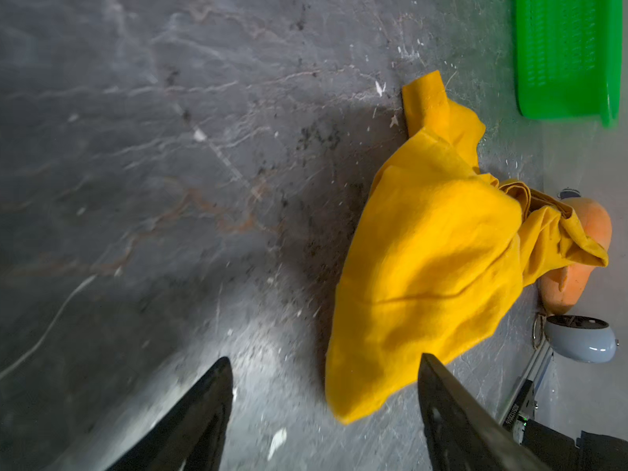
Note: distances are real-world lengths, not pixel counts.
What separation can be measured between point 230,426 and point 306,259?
0.252 feet

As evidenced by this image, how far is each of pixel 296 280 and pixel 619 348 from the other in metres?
0.72

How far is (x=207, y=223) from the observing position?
0.11m

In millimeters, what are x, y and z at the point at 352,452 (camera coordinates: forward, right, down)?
(170, 25, 128)

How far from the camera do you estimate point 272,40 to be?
124mm

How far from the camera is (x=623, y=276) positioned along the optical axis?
46.9 cm

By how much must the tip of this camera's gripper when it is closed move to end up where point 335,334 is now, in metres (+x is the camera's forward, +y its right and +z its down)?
(0.032, 0.006, -0.002)

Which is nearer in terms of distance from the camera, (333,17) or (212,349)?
(212,349)

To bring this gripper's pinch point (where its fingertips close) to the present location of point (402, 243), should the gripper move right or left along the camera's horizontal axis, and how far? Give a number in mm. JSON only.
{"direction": "right", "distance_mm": 32}

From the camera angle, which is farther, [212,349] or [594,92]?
[594,92]

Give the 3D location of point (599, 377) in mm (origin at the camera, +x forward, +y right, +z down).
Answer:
(519, 585, 272)

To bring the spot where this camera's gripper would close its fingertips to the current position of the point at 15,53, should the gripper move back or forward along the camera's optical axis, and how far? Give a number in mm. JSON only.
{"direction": "back", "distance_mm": 20}

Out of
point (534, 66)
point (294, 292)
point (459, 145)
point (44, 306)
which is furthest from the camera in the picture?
point (534, 66)

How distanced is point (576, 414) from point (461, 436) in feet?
2.60

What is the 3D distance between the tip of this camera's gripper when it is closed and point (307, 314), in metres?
0.05

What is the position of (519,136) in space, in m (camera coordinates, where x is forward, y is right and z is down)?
(0.386, 0.318, -0.143)

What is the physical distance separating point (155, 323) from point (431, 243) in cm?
11.2

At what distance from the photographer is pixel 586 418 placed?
548 mm

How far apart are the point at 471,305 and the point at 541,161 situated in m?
0.52

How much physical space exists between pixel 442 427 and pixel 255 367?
81 mm

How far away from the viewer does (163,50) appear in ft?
0.32

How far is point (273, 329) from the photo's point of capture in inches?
5.17

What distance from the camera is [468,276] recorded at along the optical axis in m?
0.11

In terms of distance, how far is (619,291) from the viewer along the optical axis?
47.6cm

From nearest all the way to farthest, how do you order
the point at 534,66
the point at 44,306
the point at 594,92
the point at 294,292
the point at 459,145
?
1. the point at 44,306
2. the point at 294,292
3. the point at 459,145
4. the point at 594,92
5. the point at 534,66

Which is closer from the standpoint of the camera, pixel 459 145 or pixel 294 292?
pixel 294 292

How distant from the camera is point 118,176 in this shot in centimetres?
9.2
